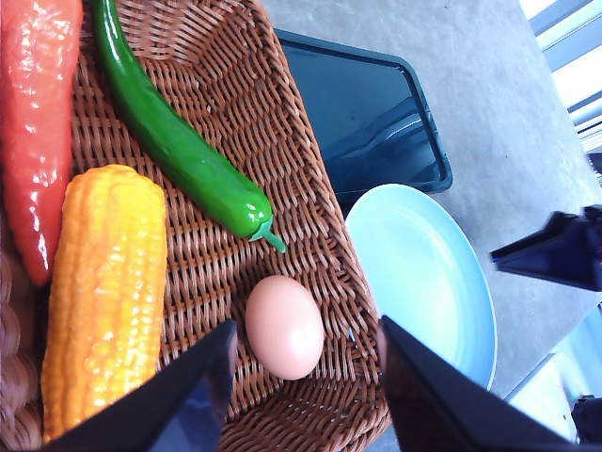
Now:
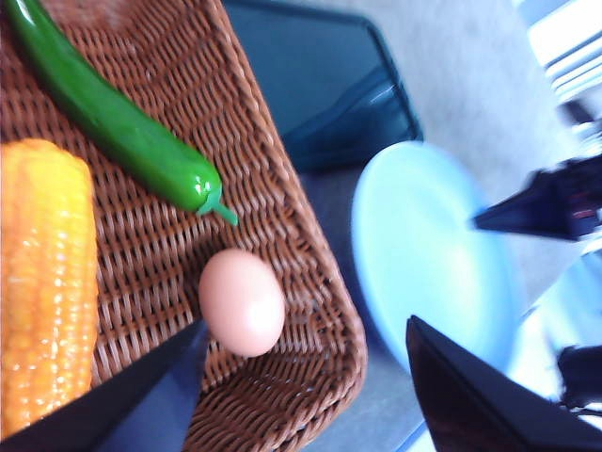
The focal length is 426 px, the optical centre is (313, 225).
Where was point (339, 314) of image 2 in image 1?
[374, 345]
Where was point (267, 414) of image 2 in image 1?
[304, 437]
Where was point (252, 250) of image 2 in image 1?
[294, 277]
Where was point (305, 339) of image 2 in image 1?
[339, 367]
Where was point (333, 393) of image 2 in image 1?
[367, 421]
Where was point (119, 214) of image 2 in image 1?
[179, 235]
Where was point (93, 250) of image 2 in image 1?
[165, 269]
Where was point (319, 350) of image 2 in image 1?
[352, 379]
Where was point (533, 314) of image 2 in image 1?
[552, 359]
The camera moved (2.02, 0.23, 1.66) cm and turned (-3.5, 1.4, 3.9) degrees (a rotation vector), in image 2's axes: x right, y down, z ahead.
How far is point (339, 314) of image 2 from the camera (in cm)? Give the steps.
Same point in image 1: (374, 345)
Lens distortion: small
With the camera's turn undone = (374, 345) rotated by (3.5, -1.4, -3.9) degrees = (370, 313)
Disparity in x = 370 - 339 = 31 px
Pixels from centre = 370 - 313 = 57 px
Depth = (focal length · move right - pixels from centre · move ahead) / disparity = (426 · 2.02 - 57 · 1.66) / 31 = (860.52 - 94.62) / 31 = 765.9 / 31 = 24.7 cm
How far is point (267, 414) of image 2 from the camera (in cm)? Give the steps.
Same point in image 1: (304, 437)
Lens distortion: small
With the camera's turn undone = (304, 437) rotated by (3.5, -1.4, -3.9) degrees = (307, 406)
Disparity in x = 307 - 267 = 40 px
Pixels from centre = 307 - 313 = -6 px
Depth = (focal length · move right - pixels from centre · move ahead) / disparity = (426 · 2.02 - (-6) · 1.66) / 40 = (860.52 - (-9.96)) / 40 = 870.48 / 40 = 21.8 cm
